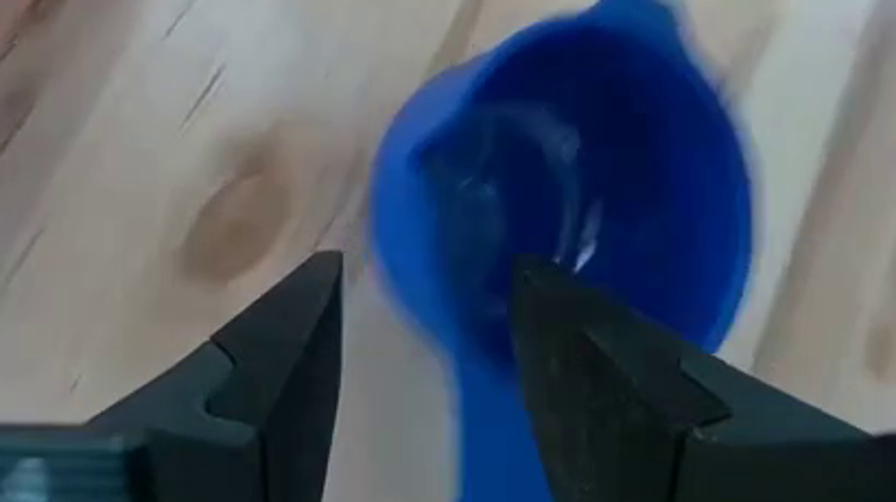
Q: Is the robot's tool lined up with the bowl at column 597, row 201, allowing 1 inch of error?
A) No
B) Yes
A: A) No
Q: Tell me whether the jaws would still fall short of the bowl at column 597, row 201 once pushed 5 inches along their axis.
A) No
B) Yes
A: A) No
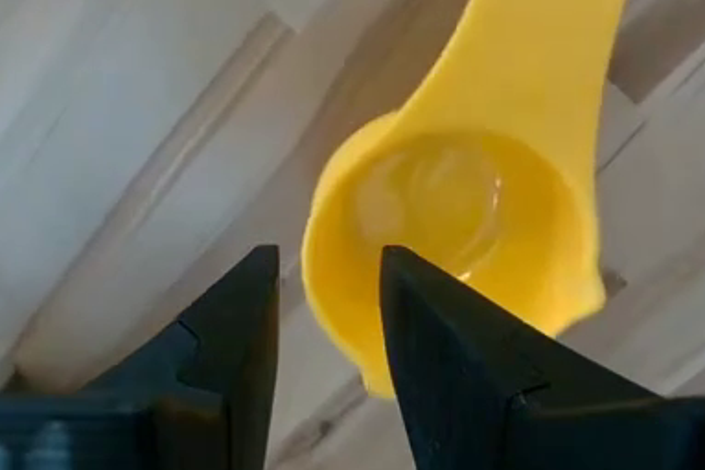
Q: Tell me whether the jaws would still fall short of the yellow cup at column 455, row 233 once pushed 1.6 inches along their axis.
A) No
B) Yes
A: B) Yes
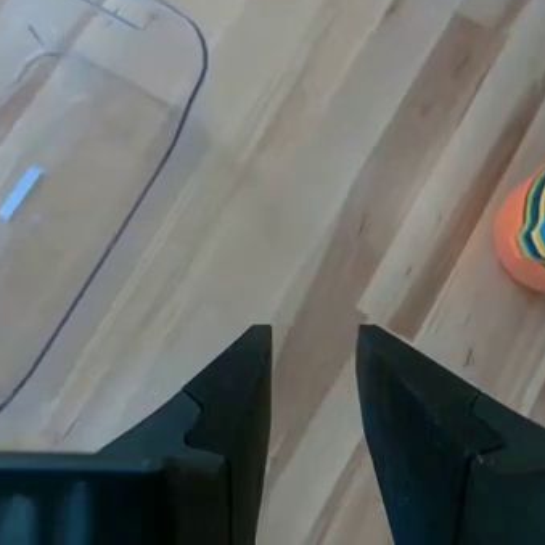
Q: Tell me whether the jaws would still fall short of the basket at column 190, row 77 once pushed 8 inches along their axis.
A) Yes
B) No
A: A) Yes
